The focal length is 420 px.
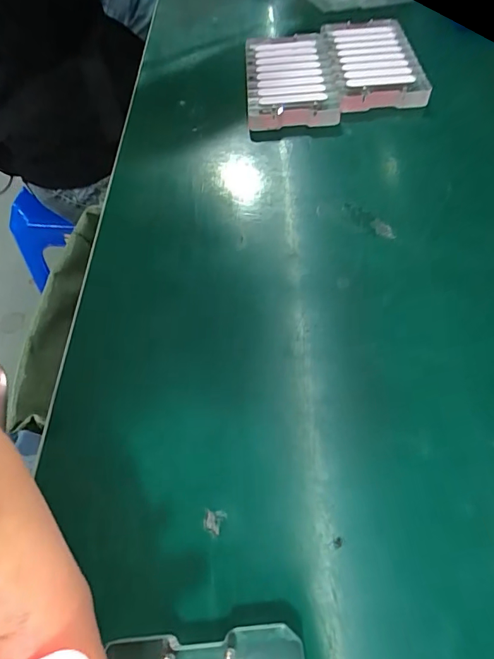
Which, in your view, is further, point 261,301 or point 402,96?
point 402,96

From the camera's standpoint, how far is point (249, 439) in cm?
18.6

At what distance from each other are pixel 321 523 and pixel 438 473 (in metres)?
0.053

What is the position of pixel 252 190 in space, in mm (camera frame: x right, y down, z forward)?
(3, -90, 271)

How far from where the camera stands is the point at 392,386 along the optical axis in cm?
19.5

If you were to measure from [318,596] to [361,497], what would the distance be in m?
0.039

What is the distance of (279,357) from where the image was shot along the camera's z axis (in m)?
0.209

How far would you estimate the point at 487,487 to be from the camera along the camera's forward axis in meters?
0.168

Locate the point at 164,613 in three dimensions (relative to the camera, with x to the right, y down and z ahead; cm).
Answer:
(-3.0, 10.2, 15.1)

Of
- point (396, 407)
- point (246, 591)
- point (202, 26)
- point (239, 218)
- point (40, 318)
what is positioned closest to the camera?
point (246, 591)

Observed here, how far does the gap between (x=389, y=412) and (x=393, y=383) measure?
1.5cm

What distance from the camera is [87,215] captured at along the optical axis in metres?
0.585

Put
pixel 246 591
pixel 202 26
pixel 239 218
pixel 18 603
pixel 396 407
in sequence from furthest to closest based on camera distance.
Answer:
1. pixel 202 26
2. pixel 239 218
3. pixel 396 407
4. pixel 246 591
5. pixel 18 603

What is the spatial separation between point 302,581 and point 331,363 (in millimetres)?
93

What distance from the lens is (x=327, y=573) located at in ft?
0.511

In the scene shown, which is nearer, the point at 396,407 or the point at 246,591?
the point at 246,591

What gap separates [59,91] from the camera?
544 mm

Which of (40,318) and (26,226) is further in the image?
(26,226)

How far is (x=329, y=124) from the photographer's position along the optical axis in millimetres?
313

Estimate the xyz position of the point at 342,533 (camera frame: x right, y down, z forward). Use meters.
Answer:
(0.037, 0.079, 0.163)

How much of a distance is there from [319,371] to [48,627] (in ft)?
0.462

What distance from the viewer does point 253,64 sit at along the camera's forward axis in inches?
13.61
